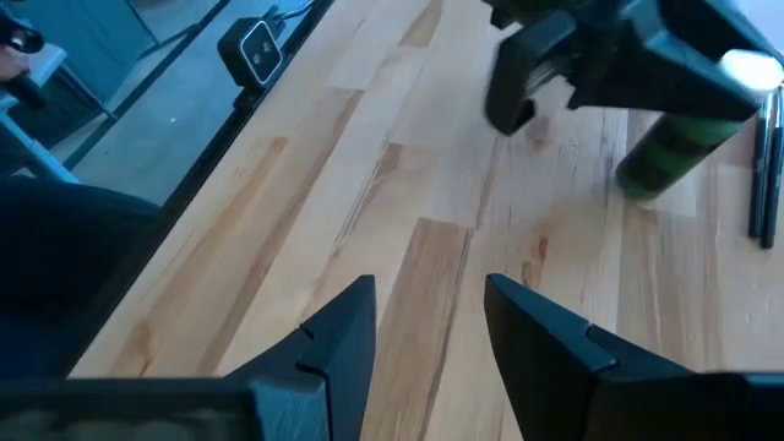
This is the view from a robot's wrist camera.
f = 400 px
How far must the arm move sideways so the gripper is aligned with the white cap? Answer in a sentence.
To be in line with the white cap, the fingertips should slide 15.3 cm right.
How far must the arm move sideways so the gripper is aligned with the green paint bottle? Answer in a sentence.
To be in line with the green paint bottle, the fingertips should slide 14.4 cm right.
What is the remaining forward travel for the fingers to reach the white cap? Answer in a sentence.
Only counting the approach direction, the white cap is forward of the fingertip plane by 10.0 cm.
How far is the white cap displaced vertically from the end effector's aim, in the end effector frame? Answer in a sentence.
According to the wrist camera, the white cap sits relative to the claw's center line at 5.8 cm up.
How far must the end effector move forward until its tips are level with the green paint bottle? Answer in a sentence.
For the fingertips to be even with the green paint bottle, the arm must advance 12.3 cm.
